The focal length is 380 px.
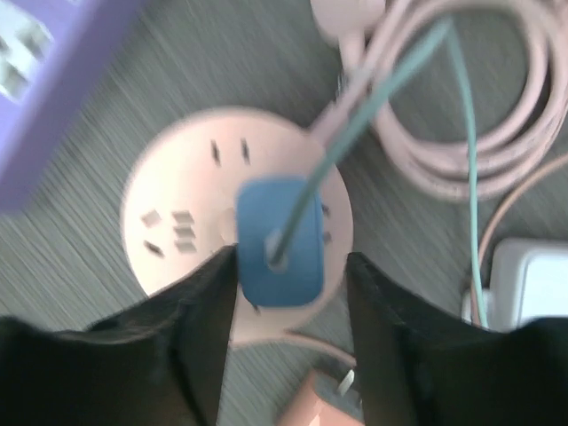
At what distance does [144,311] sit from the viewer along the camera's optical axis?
0.09 metres

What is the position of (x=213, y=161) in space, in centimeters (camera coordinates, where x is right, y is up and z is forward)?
(-3.0, 2.2, 16.5)

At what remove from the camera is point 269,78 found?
18.8 cm

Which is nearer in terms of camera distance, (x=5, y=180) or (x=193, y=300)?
(x=193, y=300)

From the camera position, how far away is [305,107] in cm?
18.8

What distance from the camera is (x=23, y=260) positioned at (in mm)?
207

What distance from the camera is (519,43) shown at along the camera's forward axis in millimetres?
177

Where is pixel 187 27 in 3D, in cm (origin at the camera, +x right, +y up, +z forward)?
(-4.7, 9.0, 18.9)

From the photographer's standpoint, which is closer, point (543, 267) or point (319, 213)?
point (319, 213)

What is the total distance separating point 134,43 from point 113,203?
81 mm

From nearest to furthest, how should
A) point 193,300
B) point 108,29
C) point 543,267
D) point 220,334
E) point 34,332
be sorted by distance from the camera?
point 34,332 → point 193,300 → point 220,334 → point 543,267 → point 108,29

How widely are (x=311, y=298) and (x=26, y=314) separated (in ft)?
0.57

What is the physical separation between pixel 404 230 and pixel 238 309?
90mm

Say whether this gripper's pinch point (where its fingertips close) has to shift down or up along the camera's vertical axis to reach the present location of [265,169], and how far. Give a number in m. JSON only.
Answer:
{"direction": "up", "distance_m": 0.036}

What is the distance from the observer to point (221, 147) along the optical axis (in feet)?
0.54

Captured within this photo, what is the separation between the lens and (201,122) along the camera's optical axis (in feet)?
0.54

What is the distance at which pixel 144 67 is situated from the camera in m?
0.19

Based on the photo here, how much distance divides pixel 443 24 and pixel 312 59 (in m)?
0.06

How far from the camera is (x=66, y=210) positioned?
0.664 feet

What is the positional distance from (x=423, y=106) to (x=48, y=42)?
0.554 feet

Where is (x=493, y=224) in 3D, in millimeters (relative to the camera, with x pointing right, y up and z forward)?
(103, -6, 185)

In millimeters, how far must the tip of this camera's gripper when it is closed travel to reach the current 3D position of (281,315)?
34

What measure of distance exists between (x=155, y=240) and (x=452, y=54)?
0.16 m

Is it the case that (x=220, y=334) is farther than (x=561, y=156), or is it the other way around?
(x=561, y=156)

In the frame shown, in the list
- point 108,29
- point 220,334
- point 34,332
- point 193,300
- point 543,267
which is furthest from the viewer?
point 108,29

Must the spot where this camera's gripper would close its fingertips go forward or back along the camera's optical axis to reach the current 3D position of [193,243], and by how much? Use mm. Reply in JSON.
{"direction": "forward", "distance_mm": 19}

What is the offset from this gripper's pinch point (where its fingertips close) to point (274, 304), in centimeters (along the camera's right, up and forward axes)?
(-0.6, -1.2, -2.7)
